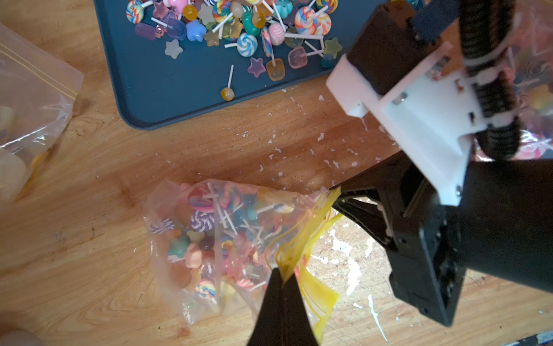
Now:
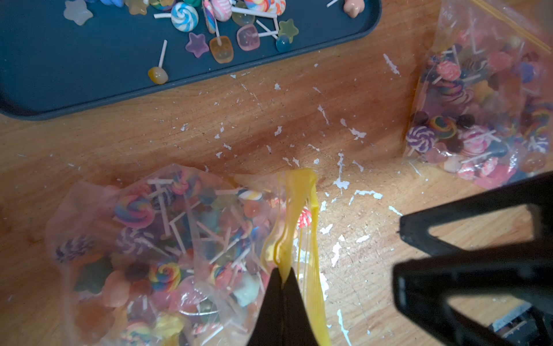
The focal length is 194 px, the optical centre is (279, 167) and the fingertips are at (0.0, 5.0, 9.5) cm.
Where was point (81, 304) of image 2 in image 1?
[171, 264]
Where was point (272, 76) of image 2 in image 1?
[316, 89]
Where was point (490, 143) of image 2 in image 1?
[543, 152]
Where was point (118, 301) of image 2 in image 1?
[194, 264]
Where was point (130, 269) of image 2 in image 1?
[201, 242]
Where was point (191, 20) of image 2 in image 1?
[252, 47]
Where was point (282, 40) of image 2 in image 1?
[327, 57]
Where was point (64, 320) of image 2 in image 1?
[160, 273]
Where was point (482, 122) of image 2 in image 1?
[536, 130]
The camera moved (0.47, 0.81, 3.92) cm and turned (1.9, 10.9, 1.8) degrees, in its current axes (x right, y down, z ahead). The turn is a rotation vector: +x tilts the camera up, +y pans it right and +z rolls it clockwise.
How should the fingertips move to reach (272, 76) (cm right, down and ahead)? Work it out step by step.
In image 1: (316, 89)
Lens distortion: small
With the camera's turn undone = (316, 89) rotated by (-1.9, -10.9, -1.8) degrees = (276, 97)
Disparity in y = 97 - 76 = 21 px
Pixels from centre = 97 - 167 = -70 px
Depth = (focal length · move down - pixels from centre · move ahead) / disparity = (194 · 0.81 - (-70) · 3.92) / 21 = (157.14 - (-274.4)) / 21 = 431.54 / 21 = 20.5 cm
Right of the camera ≈ -0.8 cm
Down from the camera ≈ -9.0 cm
From the fingertips = (right, down, depth) - fingertips = (-0.8, -9.0, 20.5) - (0.0, 5.0, 9.5) = (-0.8, -14.0, 11.0) cm
Between the fingers? no
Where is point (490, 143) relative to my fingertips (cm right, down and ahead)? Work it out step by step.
In image 1: (543, 152)
Lens distortion: small
With the camera's turn undone = (543, 152) rotated by (-1.9, -10.9, -1.8) degrees = (458, 155)
Disparity in x = 458 - 490 = -32 px
Pixels from centre = 458 - 279 = 179 px
Depth = (focal length · move right - pixels from centre · move ahead) / disparity = (194 · 0.47 - 179 · 3.92) / (-32) = (91.18 - 701.68) / (-32) = -610.5 / (-32) = 19.1 cm
Right of the camera ≈ 20.8 cm
Down from the camera ≈ -2.2 cm
From the fingertips = (right, down, depth) - fingertips = (20.8, -2.2, 19.1) - (0.0, 5.0, 9.5) = (20.8, -7.2, 9.6) cm
Between the fingers? no
